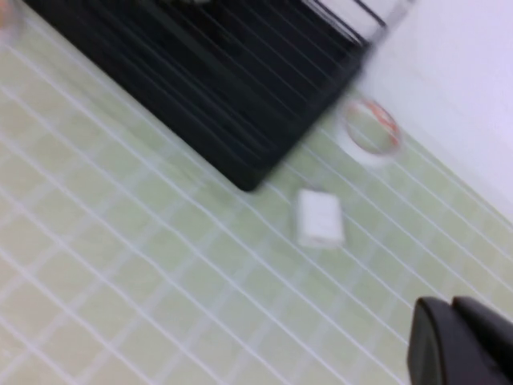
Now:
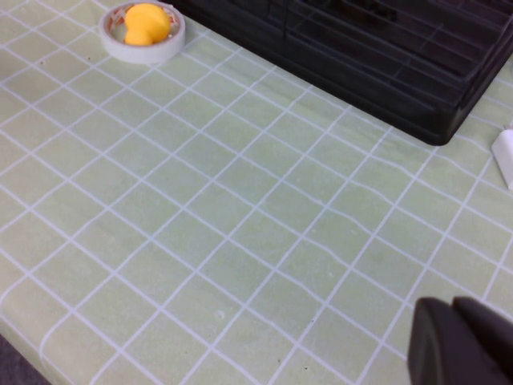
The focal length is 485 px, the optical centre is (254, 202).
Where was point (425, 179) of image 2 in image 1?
[228, 226]
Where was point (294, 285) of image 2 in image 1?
[80, 327]
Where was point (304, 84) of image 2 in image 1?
[139, 108]
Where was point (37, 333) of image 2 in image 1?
out of view
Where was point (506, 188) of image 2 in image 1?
[294, 242]
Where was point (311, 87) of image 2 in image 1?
[145, 111]
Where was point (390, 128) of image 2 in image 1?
[209, 168]
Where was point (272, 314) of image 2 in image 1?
[53, 357]
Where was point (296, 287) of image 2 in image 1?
[82, 330]
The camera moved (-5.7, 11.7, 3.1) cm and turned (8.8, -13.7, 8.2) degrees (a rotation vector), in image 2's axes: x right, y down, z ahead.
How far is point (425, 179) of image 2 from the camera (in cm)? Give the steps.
Match in image 1: (228, 226)
Lens distortion: small
Corrected for the turn = (228, 226) rotated by (-8.8, 13.7, -8.2) degrees = (355, 298)
Parallax in y = 298 - 179 = 119 px
Pixels from centre = 298 - 202 = 96 px
Depth = (focal length · move down - pixels from centre · move ahead) / parallax = (485 · 11.7 - 96 · 3.1) / 119 = (5674.5 - 297.6) / 119 = 5376.9 / 119 = 45.2 cm
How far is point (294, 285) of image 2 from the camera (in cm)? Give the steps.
Match in image 1: (80, 327)
Lens distortion: small
Corrected for the turn = (80, 327) rotated by (-8.8, 13.7, -8.2) degrees = (221, 418)
Parallax in y = 418 - 285 = 133 px
Pixels from centre = 418 - 202 = 216 px
Depth = (focal length · move down - pixels from centre · move ahead) / parallax = (485 · 11.7 - 216 · 3.1) / 133 = (5674.5 - 669.6) / 133 = 5004.9 / 133 = 37.6 cm
